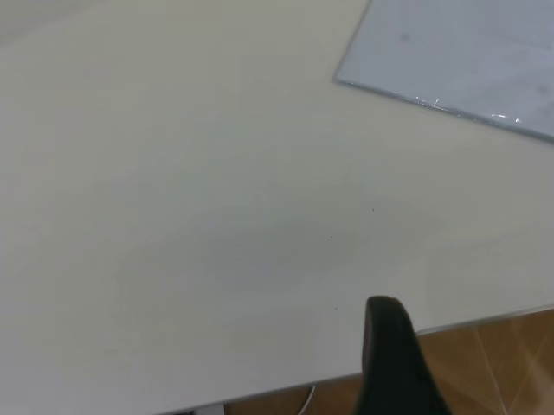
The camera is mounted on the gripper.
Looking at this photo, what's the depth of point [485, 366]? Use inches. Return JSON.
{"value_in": 52.4}
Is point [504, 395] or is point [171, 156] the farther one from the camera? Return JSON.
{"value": "point [504, 395]"}
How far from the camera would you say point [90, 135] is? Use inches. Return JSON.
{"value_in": 22.6}
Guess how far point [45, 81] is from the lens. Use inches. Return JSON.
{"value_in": 24.1}
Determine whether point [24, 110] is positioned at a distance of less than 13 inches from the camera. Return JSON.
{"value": false}
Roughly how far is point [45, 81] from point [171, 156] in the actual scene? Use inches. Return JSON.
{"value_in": 7.5}
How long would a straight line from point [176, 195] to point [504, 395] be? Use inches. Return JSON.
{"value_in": 43.3}
